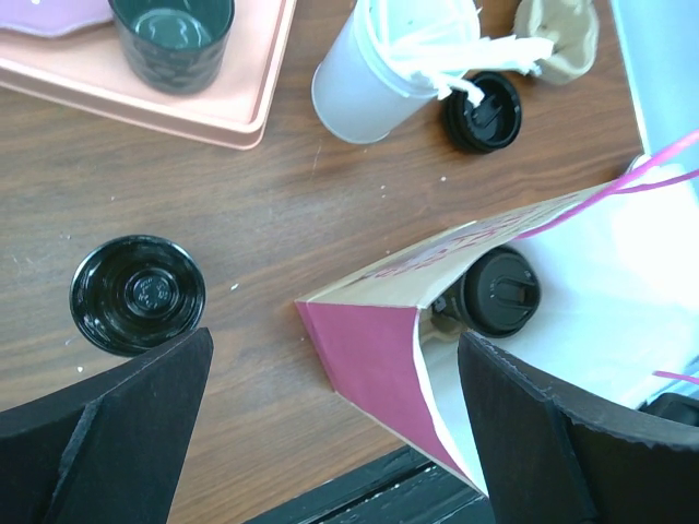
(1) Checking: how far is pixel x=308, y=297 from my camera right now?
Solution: 44.4 cm
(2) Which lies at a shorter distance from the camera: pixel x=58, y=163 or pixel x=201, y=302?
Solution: Pixel x=201, y=302
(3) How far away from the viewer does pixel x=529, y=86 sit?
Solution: 57.3 cm
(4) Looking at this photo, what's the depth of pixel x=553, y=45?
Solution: 55.7 cm
